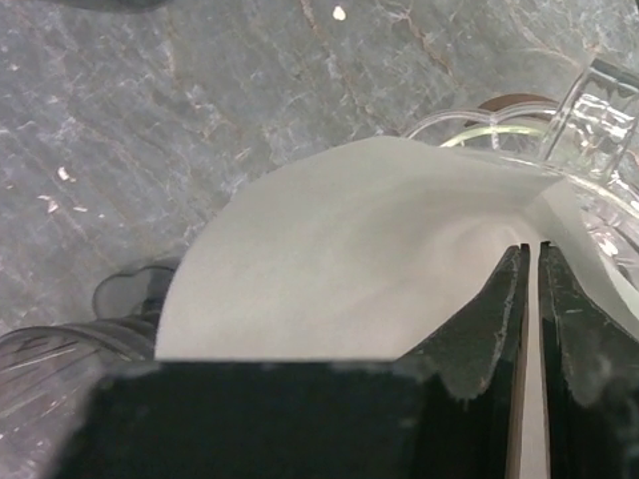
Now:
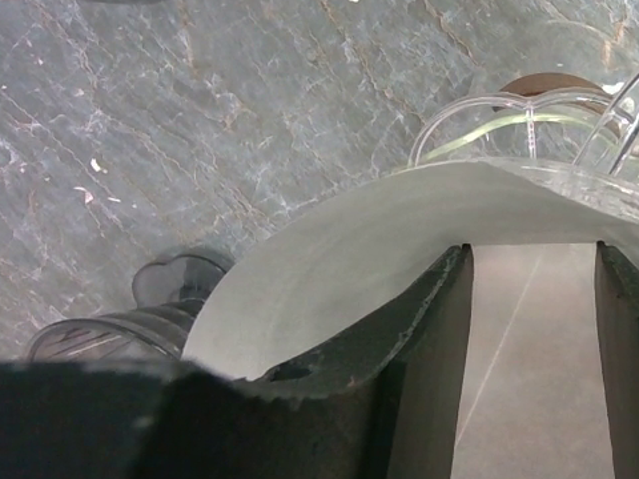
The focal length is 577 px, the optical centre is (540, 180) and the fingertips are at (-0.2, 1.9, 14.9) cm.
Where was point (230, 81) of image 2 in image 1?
[212, 93]
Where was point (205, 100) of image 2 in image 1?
[184, 111]
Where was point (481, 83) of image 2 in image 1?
[461, 102]
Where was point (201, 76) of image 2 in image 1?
[182, 87]
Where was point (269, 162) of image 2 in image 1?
[245, 174]
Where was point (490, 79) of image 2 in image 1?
[469, 98]
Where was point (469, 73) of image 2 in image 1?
[448, 92]
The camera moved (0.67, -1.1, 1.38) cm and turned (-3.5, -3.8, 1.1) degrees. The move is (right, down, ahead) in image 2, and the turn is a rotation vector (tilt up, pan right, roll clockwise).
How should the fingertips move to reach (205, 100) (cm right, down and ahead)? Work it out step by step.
In image 1: (184, 111)
Lens distortion: small
Corrected for the turn = (184, 111) rotated by (3.5, 3.8, -1.1) degrees = (231, 85)
Disparity in x = 231 - 205 = 26 px
Pixels from centre = 231 - 540 = -309 px
Depth = (focal length * move right - pixels from centre * move ahead) / disparity = (577 * 0.67 - (-309) * 1.38) / 26 = (386.59 - (-426.42)) / 26 = 813.01 / 26 = 31.3 cm
Right of the camera = (x - centre x) * depth / focal length = (205 - 540) * 31.3 / 577 = -18.2 cm
Down from the camera = (y - centre y) * depth / focal length = (100 - 180) * 31.3 / 577 = -4.3 cm
From the fingertips = (right, down, depth) - fingertips = (-18.2, -4.3, 31.3) - (-0.2, 1.9, 14.9) = (-18.0, -6.2, 16.4) cm
Would the fingertips close on that exact spot? no
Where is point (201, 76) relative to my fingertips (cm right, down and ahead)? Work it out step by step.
In image 1: (182, 87)
Lens distortion: small
Corrected for the turn = (182, 87) rotated by (3.5, 3.8, -1.1) degrees = (227, 61)
Disparity in x = 227 - 201 = 26 px
Pixels from centre = 227 - 540 = -313 px
Depth = (focal length * move right - pixels from centre * move ahead) / disparity = (577 * 0.67 - (-313) * 1.38) / 26 = (386.59 - (-431.94)) / 26 = 818.53 / 26 = 31.5 cm
Right of the camera ≈ -18.7 cm
Down from the camera ≈ -5.8 cm
From the fingertips = (right, down, depth) - fingertips = (-18.7, -5.8, 31.5) - (-0.2, 1.9, 14.9) = (-18.5, -7.7, 16.6) cm
Would the fingertips close on that exact spot? no
